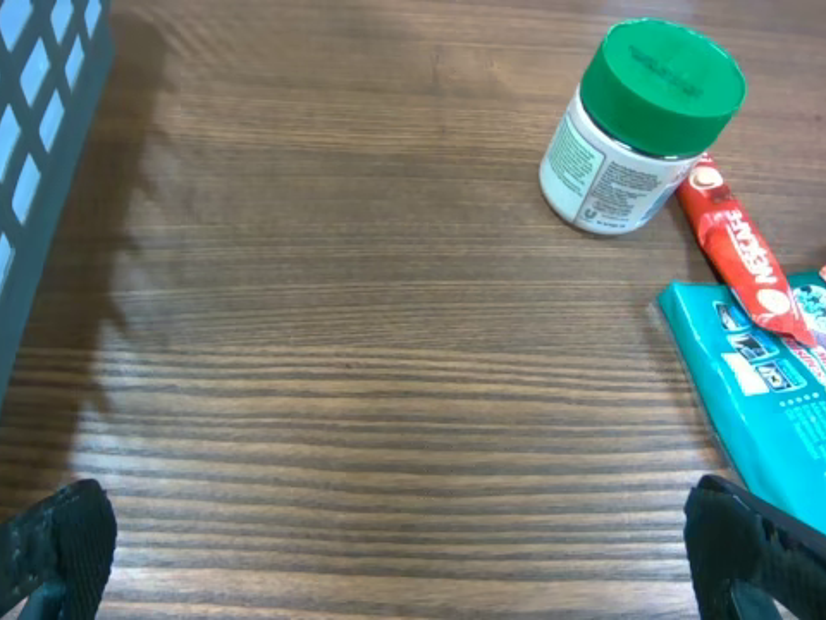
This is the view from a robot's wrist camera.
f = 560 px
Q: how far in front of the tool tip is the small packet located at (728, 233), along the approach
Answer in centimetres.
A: 20.7
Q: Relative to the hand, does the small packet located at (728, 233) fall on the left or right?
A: right
